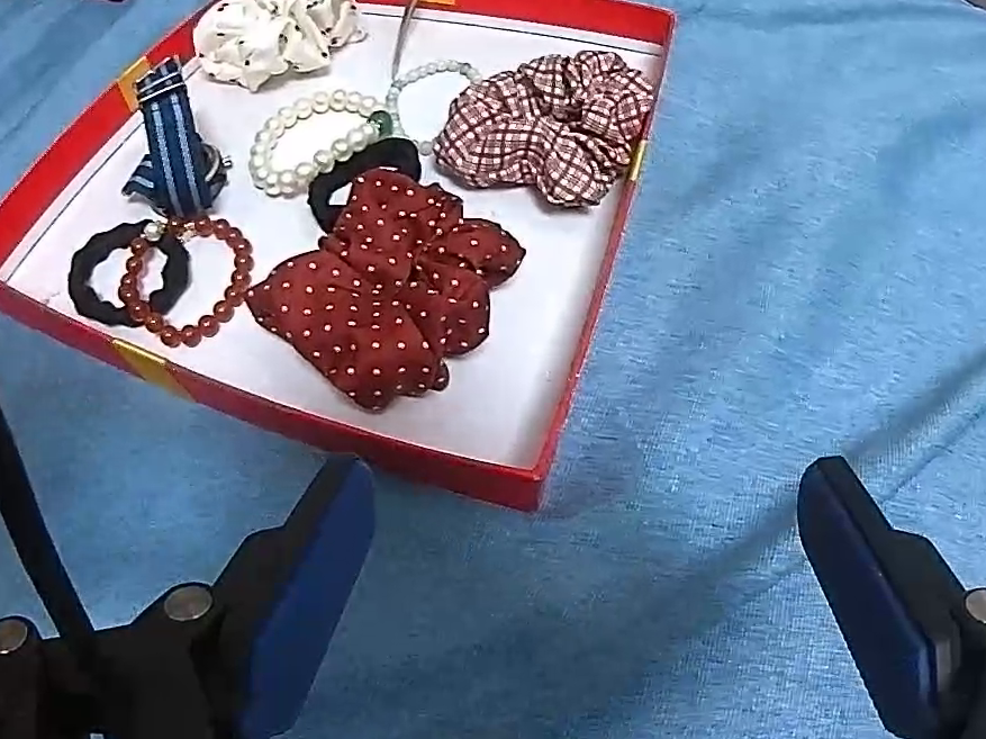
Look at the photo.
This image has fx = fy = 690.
Is a plaid scrunchie visible? (yes/no)

yes

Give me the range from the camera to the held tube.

can't see any held tube

Give a pixel on a red dotted scrunchie, and its distance along the optical axis in centimetres.

(386, 280), 21.6 centimetres

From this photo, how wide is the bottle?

bottle not found

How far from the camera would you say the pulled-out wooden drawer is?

not in frame

